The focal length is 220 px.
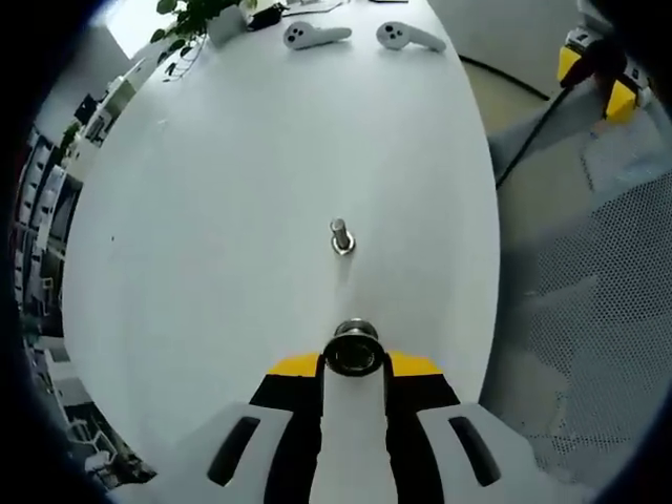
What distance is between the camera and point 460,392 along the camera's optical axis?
17.2cm

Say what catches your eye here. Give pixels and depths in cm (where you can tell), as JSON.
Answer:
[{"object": "cable", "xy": [536, 131]}, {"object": "washer", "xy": [354, 349], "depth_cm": 12.4}, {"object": "stud", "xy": [341, 236]}, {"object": "white worktop", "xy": [210, 242], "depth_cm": 21.1}]

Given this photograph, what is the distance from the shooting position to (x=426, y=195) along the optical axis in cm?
20.8

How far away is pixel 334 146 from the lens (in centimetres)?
22.5

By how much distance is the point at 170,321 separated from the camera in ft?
0.642

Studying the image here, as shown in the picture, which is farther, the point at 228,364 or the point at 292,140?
the point at 292,140

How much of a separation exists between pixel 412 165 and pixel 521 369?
0.243 m

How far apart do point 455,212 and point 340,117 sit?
0.573 ft

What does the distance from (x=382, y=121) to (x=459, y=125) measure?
0.102 metres

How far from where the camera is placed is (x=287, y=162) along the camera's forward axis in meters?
0.224

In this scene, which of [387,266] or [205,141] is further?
[205,141]

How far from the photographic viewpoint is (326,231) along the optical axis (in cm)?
20.6

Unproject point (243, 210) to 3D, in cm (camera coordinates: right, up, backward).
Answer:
(-11.5, 4.9, -21.5)

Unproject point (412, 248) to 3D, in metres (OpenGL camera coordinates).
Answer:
(0.057, 0.007, -0.199)

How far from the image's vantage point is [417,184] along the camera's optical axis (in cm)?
21.1

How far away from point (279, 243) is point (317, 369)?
0.143m

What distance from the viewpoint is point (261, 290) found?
0.199 meters

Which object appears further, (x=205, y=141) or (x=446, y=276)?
(x=205, y=141)
